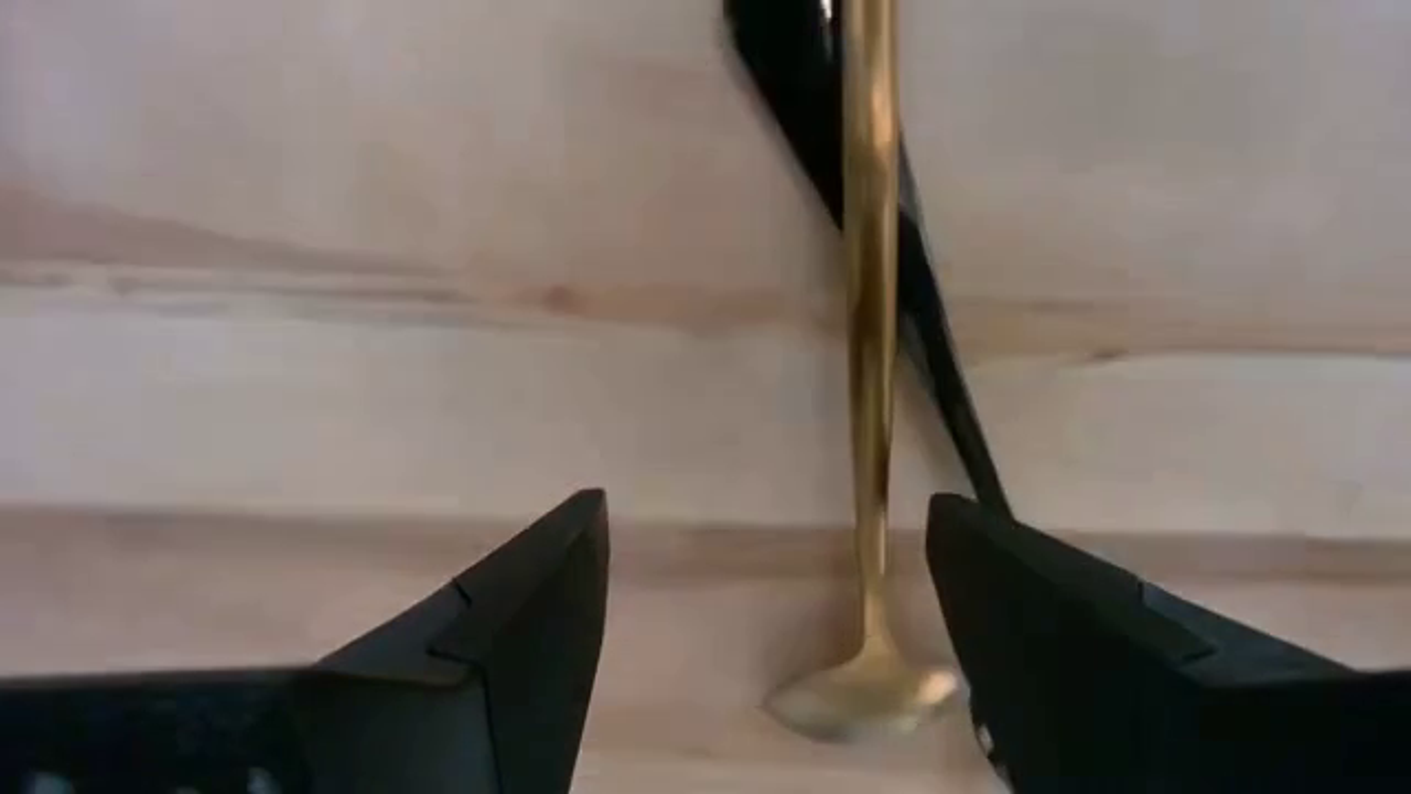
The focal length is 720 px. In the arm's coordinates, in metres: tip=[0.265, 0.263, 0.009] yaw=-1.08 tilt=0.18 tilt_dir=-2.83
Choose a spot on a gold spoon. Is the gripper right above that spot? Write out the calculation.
Gold spoon: pixel (869, 398)
Where the gripper would land: (783, 457)
Gap right in the image ≈ 0.014 m
Gap up in the image ≈ 0.013 m
Image right, in the arm's axes = (cos(yaw), sin(yaw)) = (cos(-1.08), sin(-1.08)) = (0.471, -0.882)
Image up, in the arm's axes = (-sin(yaw), cos(yaw)) = (0.882, 0.471)
Move = gap right × image right + gap up × image up = 0.014 × (0.471, -0.882) + 0.013 × (0.882, 0.471) = (0.018, -0.006) m
Goal = tip + move = (0.265, 0.263) + (0.018, -0.006) = (0.283, 0.257) m
Distance to move = √(0.018² + (-0.006)²) = 0.019 m
Lined up (within 0.02 m)? 0.019 < 0.02, so yes
